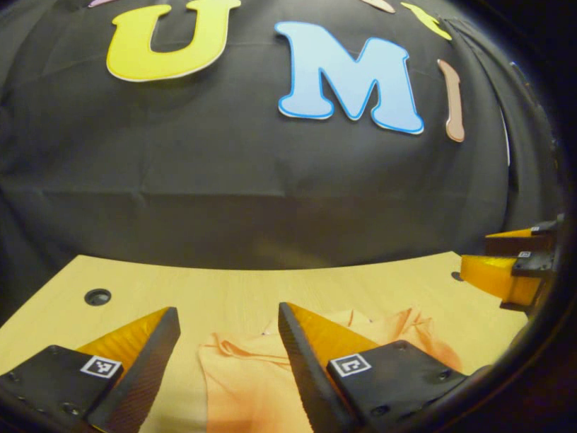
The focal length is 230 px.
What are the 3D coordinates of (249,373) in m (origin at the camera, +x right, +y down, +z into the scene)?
(-0.031, 0.231, 0.225)

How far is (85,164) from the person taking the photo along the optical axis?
1.131 feet

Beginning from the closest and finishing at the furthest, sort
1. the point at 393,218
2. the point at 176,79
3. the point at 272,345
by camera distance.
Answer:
1. the point at 272,345
2. the point at 176,79
3. the point at 393,218

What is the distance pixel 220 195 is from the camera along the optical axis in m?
0.43

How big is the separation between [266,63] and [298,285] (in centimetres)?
51.8

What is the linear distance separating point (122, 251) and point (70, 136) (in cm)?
35.7

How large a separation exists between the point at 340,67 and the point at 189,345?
638mm

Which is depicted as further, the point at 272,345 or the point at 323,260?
the point at 323,260

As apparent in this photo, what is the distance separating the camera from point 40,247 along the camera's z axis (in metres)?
0.36

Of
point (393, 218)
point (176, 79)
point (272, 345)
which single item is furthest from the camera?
point (393, 218)

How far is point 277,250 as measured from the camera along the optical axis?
490mm

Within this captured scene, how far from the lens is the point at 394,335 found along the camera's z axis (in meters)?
0.30

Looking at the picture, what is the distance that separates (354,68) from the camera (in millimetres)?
383

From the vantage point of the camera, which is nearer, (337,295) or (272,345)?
(272,345)

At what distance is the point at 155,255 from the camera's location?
17.57 inches

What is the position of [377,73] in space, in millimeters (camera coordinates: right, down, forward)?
(235, -355, 391)

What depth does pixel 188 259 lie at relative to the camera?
0.46 metres

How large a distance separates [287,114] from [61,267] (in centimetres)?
78.9

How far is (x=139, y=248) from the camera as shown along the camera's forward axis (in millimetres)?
434

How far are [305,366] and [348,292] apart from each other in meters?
0.38

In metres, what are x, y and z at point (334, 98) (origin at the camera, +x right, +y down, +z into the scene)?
(0.110, -0.267, 0.403)

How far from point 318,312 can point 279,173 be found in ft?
1.01
